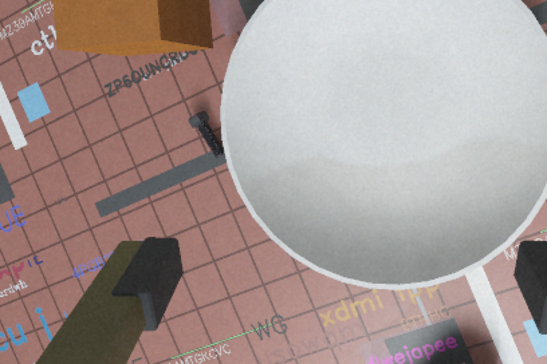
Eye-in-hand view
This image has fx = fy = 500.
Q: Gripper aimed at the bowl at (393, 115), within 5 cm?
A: yes
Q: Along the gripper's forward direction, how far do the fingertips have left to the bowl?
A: 17.4 cm
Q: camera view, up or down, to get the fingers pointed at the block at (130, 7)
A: up
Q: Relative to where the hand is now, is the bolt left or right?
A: left
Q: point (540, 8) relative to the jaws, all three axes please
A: right by 10.9 cm, up by 3.4 cm, forward by 18.2 cm
